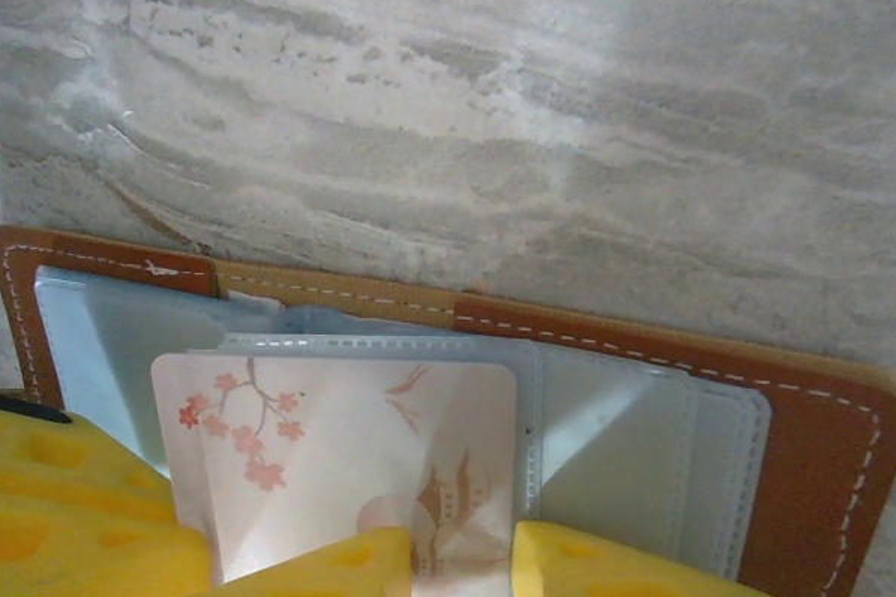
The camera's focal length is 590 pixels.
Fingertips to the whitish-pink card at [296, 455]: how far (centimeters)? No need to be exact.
3

